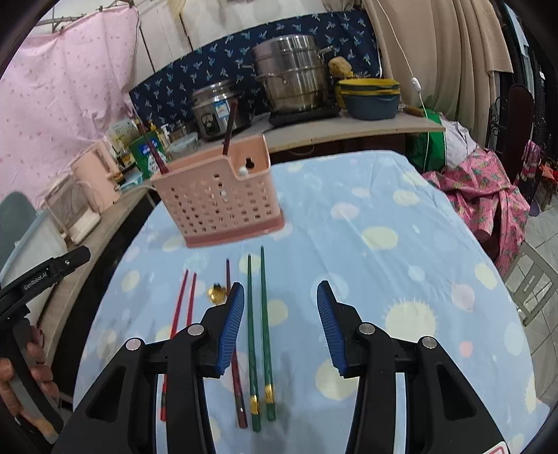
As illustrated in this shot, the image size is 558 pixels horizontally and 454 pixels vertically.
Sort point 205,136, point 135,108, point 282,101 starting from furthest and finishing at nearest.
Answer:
point 135,108
point 205,136
point 282,101

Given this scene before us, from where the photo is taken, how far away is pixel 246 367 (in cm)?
20.0

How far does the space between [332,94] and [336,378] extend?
3.411 ft

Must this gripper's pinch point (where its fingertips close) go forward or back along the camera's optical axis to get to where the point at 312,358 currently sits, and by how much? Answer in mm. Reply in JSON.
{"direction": "forward", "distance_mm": 65}

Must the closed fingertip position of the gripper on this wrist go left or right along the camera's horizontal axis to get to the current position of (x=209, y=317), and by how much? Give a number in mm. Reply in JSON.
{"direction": "left", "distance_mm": 33}

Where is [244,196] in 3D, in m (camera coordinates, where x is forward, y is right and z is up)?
(0.312, -0.052, 0.056)

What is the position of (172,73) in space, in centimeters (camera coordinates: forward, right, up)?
(84.6, -60.6, 90.0)

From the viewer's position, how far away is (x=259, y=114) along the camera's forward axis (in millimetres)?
1089

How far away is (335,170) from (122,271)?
525 millimetres

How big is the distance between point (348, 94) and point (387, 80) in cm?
21.0

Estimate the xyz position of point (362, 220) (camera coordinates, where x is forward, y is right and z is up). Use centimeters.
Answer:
(32.2, 12.8, 2.2)

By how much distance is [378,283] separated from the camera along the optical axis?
237 mm

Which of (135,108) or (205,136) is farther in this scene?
(135,108)

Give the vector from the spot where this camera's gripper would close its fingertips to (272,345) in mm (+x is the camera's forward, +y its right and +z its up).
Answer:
(85, -9, -84)

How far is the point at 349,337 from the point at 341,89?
2.701 feet

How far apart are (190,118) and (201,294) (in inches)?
46.57

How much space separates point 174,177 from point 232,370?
0.264 meters

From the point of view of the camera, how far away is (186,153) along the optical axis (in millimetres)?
820

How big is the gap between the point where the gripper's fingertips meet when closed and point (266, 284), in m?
0.153

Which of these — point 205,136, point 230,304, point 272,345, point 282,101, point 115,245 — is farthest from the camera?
point 205,136

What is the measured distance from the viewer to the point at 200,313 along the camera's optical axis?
264mm

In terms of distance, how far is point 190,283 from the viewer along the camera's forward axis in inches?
12.14

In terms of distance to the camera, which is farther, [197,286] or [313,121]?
[313,121]

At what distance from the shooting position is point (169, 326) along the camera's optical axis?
0.256 meters

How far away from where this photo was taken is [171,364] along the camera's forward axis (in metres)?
0.056

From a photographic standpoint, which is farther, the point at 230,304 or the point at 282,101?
the point at 282,101

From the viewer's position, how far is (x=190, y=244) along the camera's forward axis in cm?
36.9
